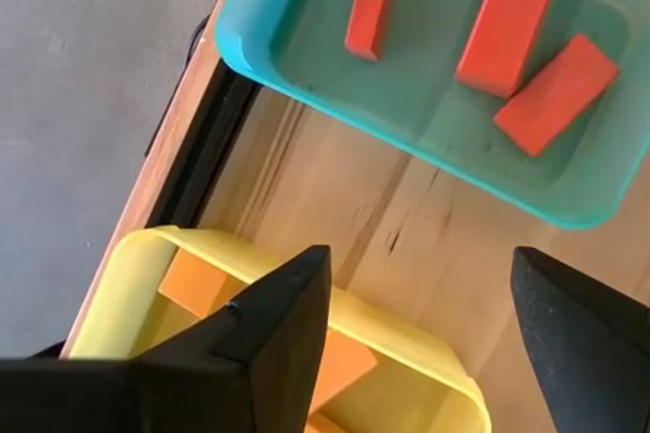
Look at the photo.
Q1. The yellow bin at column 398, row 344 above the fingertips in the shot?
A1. No.

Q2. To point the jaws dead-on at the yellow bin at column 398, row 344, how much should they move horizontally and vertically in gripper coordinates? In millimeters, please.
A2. Move the gripper 5 mm left and 89 mm down.

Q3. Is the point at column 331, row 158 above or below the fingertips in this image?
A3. The point at column 331, row 158 appears above the fingertips in the image.

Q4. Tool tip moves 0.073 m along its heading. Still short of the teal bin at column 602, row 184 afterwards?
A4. Yes

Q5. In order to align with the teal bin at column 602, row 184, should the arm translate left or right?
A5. Confirmed: right.

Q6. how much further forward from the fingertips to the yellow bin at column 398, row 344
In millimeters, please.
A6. About 86 mm along the axis.

